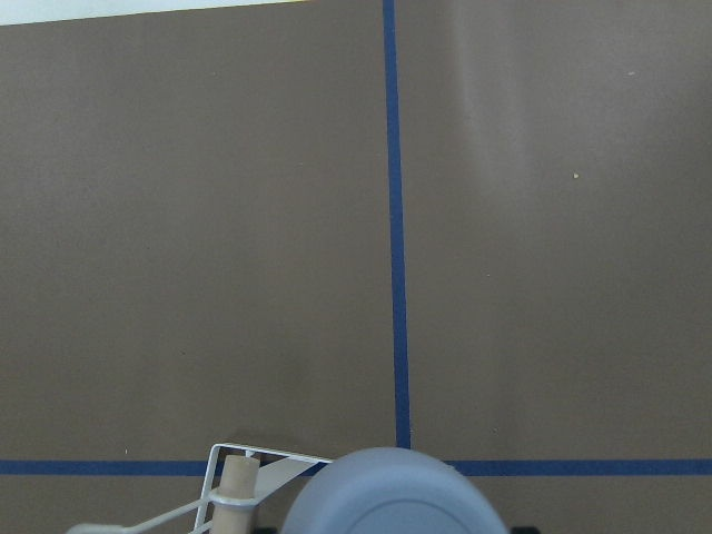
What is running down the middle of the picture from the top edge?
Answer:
It is a straight blue line on the brown surface.
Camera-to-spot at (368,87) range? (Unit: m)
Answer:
0.438 metres
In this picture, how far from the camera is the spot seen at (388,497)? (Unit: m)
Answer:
0.191 metres
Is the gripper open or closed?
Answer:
The photo doesn't show enough of the gripper to tell whether it is open or closed.
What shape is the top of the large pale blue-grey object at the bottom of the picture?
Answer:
Its top is rounded, like a dome.
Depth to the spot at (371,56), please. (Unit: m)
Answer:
0.446 metres
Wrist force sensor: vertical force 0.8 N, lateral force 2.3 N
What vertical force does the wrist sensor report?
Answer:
The wrist sensor reports a vertical force of 0.8 N.
